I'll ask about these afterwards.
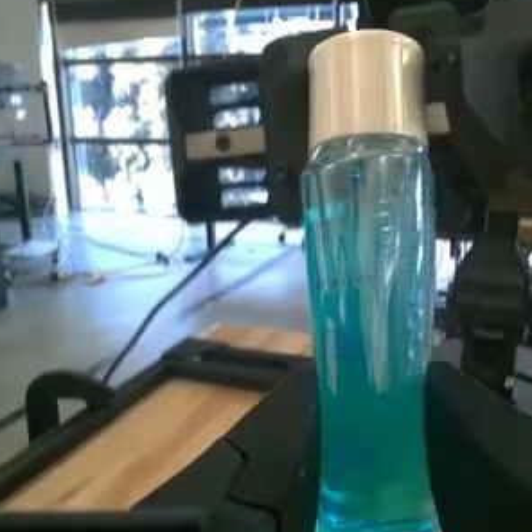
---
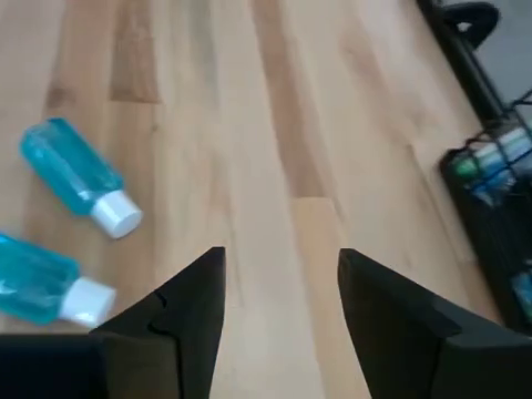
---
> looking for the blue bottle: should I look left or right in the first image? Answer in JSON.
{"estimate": "right"}
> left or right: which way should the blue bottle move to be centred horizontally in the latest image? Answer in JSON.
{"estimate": "right"}
